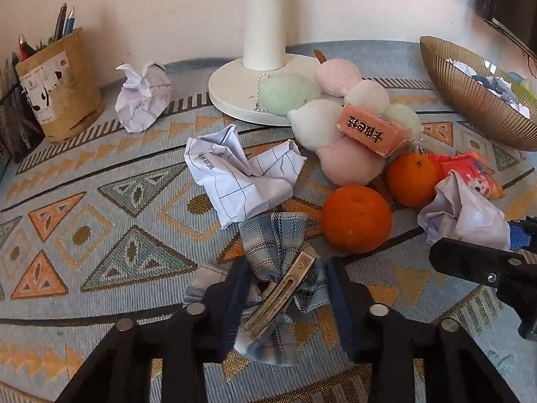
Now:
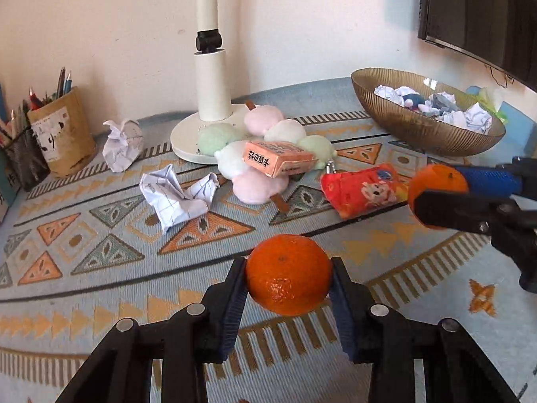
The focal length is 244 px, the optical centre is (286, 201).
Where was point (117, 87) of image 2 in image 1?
[133, 27]
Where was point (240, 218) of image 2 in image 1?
hidden
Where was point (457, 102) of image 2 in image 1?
[513, 89]
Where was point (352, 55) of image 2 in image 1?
[411, 19]
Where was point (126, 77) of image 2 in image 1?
[146, 15]
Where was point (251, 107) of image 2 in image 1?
[322, 60]
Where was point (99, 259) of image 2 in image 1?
[123, 268]
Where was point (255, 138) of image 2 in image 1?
[332, 97]
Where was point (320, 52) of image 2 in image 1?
[379, 10]
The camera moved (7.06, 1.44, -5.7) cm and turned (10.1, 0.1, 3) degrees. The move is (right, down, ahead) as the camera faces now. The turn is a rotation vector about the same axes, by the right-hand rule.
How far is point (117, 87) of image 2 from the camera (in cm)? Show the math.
In image 1: (133, 27)
Lens distortion: too large to triangulate
Depth ≈ 29.2 cm
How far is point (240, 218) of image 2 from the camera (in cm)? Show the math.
In image 1: hidden, so can't triangulate
Depth ≈ 21.2 cm
